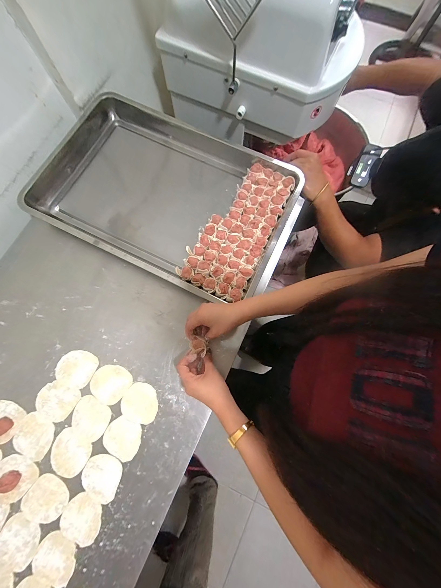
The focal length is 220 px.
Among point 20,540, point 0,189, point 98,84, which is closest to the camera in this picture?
point 20,540

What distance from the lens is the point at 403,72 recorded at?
69.9 centimetres

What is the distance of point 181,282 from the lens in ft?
1.514

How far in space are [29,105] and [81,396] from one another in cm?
65.9

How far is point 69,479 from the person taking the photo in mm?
421

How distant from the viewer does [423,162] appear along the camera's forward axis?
0.528 metres

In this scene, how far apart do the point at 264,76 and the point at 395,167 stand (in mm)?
410

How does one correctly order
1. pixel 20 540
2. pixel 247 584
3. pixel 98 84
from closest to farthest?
pixel 20 540 < pixel 98 84 < pixel 247 584

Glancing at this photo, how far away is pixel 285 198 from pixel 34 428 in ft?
2.436

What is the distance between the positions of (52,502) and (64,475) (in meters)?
0.049

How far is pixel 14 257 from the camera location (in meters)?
0.519

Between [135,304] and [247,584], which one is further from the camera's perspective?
[247,584]

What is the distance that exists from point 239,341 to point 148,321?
0.212 meters

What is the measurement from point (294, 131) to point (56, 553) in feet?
3.688

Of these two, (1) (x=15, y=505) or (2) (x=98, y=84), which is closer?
(1) (x=15, y=505)

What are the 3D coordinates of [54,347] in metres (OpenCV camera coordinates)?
(-0.365, 0.117, 0.474)

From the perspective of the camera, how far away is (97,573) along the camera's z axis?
15.39 inches

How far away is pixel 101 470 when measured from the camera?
424 millimetres

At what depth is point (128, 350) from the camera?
0.477m

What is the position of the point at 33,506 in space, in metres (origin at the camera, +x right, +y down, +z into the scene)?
(-0.355, 0.403, 0.411)

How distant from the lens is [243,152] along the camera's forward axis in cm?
53.8

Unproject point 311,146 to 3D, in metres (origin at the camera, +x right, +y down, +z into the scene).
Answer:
(0.400, -0.651, 0.955)

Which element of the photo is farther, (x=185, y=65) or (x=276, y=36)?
(x=185, y=65)
